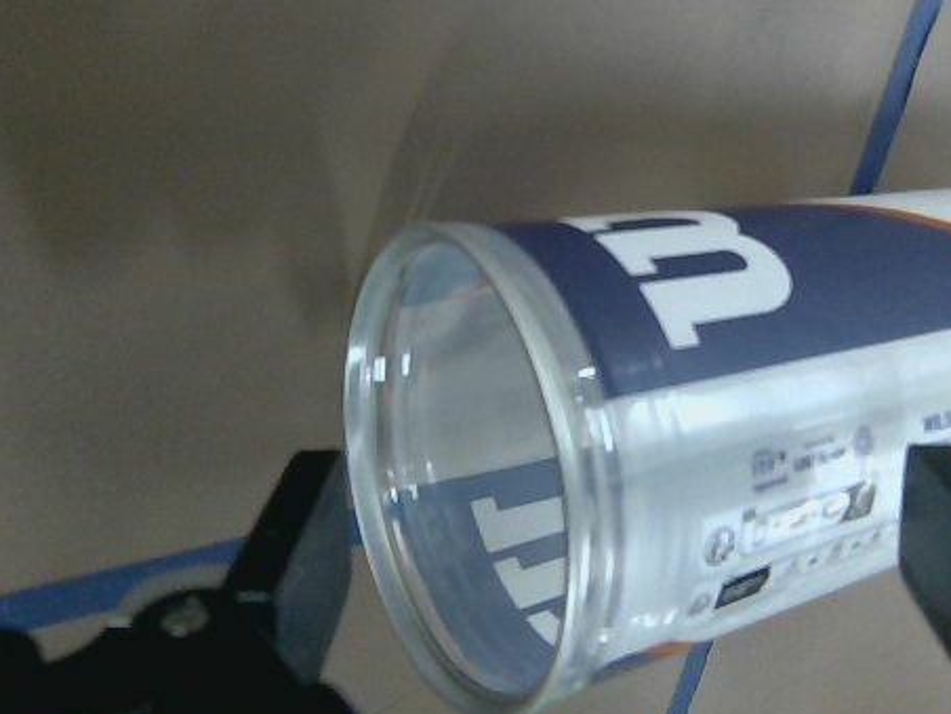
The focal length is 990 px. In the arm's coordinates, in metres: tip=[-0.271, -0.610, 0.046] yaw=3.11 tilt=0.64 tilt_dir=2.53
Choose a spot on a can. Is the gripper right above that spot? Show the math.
Can: at (632, 426)
Going straight down, the gripper lands at: (624, 471)
Error right in the picture ≈ -0.006 m
Error up in the picture ≈ 0.021 m
Picture right, in the arm's axes = (cos(yaw), sin(yaw)) = (cos(3.11), sin(3.11)) = (-1.000, 0.032)
Picture up, in the arm's axes = (-sin(yaw), cos(yaw)) = (-0.032, -1.000)
Move = error right * picture right + error up * picture up = -0.006 * (-1.000, 0.032) + 0.021 * (-0.032, -1.000) = (0.005, -0.021) m
New position = tip + move = (-0.271, -0.610) + (0.005, -0.021) = (-0.266, -0.631) m
Distance to move = sqrt(0.005^2 + (-0.021)^2) = 0.022 m
Lined up (within 0.02 m)? 0.022 >= 0.02, so no
